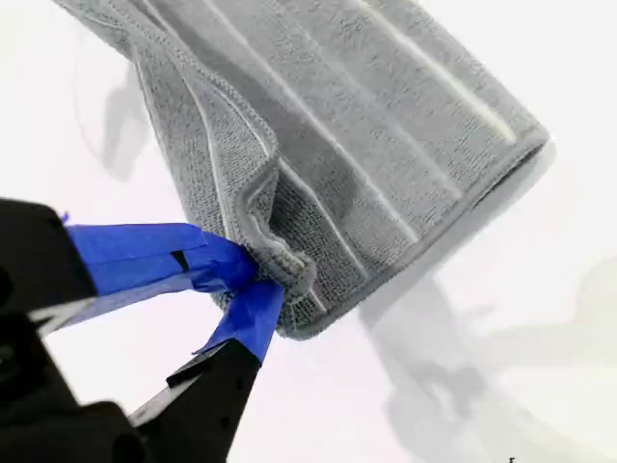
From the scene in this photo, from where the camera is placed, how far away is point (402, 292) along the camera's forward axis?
21.9 cm

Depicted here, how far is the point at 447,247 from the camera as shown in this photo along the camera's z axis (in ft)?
0.678

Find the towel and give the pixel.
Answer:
(366,126)
